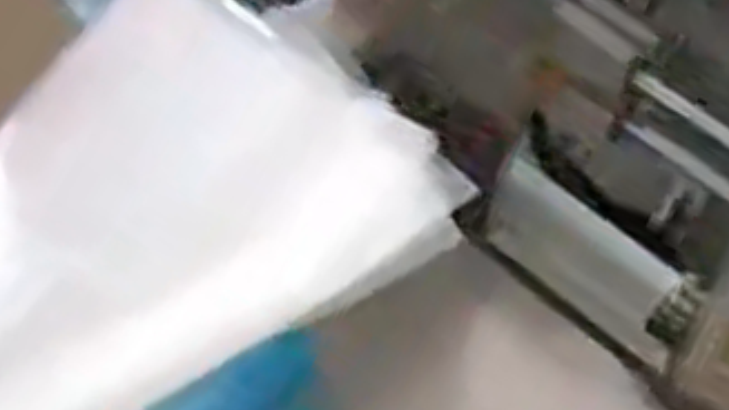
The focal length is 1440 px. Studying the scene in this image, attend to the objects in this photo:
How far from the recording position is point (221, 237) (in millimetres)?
496

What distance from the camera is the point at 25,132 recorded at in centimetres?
53.6

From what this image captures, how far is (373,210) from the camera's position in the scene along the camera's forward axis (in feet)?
1.608

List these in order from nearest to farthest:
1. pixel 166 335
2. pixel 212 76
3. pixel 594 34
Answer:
pixel 166 335 < pixel 212 76 < pixel 594 34

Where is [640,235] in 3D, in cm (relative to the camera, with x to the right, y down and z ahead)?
(11.4, 1.2, 59.7)

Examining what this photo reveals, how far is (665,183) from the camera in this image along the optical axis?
23.37 inches

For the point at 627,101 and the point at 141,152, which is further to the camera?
the point at 627,101

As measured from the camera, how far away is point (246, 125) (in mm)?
518

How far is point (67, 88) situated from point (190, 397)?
125 mm

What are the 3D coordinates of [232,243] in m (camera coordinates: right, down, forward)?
(-0.045, 0.013, 0.493)

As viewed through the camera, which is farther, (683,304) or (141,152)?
(683,304)

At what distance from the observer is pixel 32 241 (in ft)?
1.661

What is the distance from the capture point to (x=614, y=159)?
0.594 meters

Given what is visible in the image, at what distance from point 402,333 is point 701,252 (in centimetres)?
12.8

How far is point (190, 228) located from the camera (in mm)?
499

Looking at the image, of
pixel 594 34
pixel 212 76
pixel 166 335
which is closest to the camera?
pixel 166 335

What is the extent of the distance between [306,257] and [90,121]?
0.104 meters

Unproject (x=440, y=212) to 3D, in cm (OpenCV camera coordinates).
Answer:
(2.6, 0.3, 48.7)

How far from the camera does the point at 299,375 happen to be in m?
0.560

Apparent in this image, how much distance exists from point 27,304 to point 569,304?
0.739 feet

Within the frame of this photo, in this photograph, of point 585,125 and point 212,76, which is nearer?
point 212,76

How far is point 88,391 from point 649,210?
255mm
